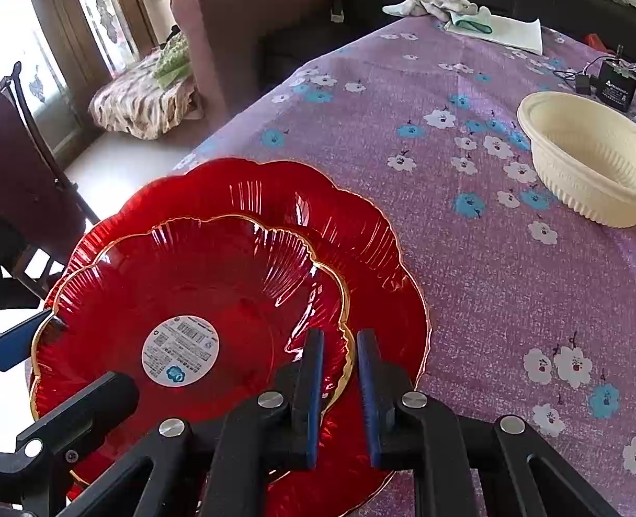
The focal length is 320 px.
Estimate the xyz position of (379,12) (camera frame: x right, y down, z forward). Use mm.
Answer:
(267, -1136, 1145)

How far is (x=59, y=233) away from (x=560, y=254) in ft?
4.11

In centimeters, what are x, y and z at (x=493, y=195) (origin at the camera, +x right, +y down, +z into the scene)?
(12.0, -4.3, 19.4)

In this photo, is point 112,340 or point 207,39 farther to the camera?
point 207,39

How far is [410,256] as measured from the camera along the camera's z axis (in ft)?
0.58

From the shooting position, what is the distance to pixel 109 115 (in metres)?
1.75

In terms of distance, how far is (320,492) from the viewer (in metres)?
0.09

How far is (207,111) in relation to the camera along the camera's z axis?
4.293 feet

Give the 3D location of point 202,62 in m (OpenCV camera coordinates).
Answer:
(-0.476, -0.784, 1.060)

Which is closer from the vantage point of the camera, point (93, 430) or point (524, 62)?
point (93, 430)

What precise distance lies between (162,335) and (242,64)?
52.23 inches

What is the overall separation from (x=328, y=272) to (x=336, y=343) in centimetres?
3.1

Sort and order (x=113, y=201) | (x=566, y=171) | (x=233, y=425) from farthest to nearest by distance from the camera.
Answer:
(x=113, y=201) > (x=566, y=171) > (x=233, y=425)

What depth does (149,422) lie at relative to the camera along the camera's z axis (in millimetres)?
132

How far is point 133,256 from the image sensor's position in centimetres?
17.0

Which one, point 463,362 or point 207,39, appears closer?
point 463,362

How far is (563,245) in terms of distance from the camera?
162 mm

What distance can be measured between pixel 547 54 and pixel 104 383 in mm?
624

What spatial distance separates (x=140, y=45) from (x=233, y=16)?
214.7 centimetres

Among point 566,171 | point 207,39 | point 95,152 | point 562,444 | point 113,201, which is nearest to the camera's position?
point 562,444

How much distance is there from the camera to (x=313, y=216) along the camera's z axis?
6.10 inches

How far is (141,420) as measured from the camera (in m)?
0.13

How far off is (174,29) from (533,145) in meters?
2.63
